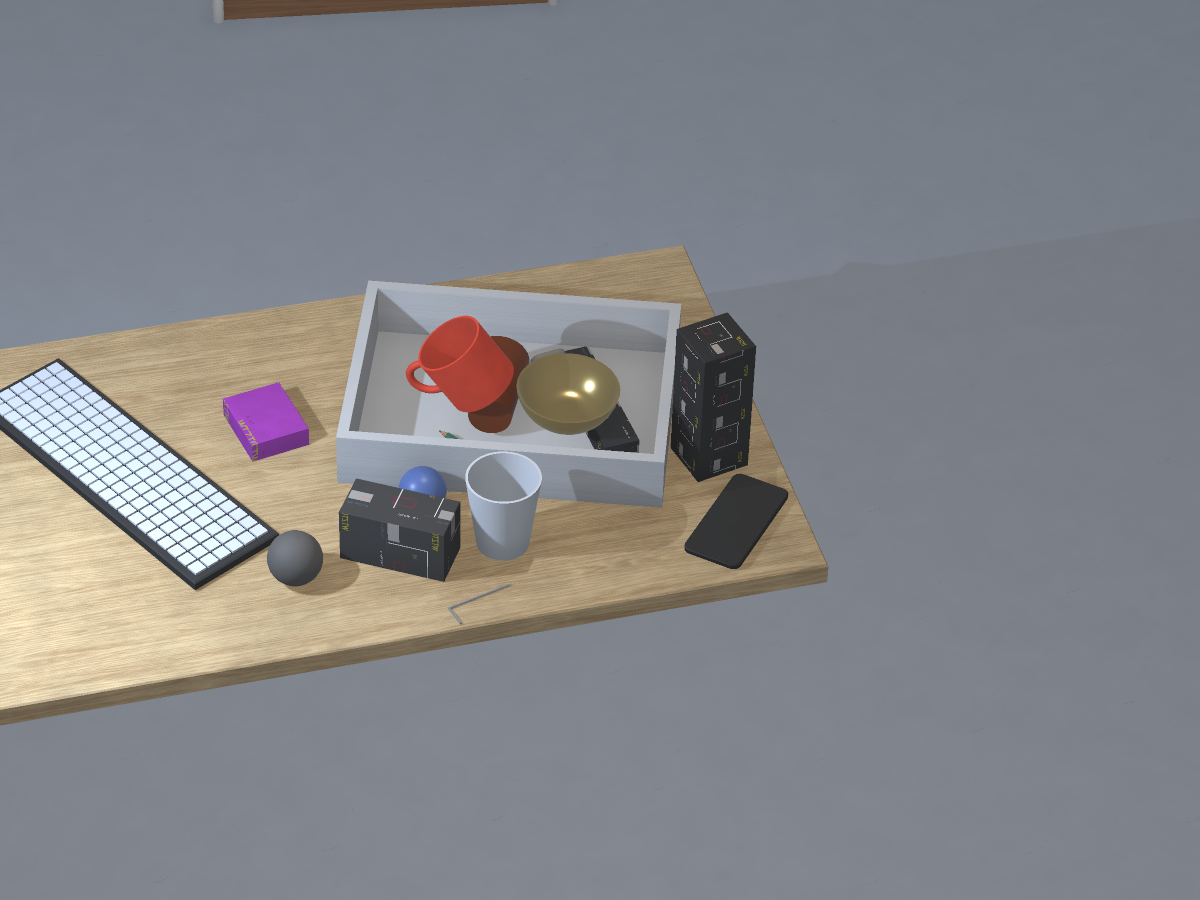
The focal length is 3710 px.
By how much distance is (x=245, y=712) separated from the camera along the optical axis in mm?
5091

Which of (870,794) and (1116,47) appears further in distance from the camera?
(1116,47)

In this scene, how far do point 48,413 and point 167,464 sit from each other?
0.588 ft

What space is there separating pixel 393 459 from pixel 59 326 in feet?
4.30

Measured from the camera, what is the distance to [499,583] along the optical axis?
443.3 cm

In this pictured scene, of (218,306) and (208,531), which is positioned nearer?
(208,531)

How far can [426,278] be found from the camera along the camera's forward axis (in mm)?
5789

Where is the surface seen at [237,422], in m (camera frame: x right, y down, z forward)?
(-0.449, -0.034, 4.592)

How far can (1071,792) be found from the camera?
5020 mm

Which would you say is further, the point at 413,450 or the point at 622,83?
the point at 622,83

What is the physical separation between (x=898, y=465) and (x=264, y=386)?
1218 millimetres

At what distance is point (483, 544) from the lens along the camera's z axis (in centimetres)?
445.3

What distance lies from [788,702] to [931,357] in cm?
77.6

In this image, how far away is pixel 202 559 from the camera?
4426 mm

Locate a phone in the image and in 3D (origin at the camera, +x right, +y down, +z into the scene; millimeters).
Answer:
(736,521), at (166, 87, 4512)

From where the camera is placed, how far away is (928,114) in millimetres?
6135

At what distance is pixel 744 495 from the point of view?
178.99 inches

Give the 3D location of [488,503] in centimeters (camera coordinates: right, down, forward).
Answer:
(-13.2, 6.3, 438.5)

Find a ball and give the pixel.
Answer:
(295,558)
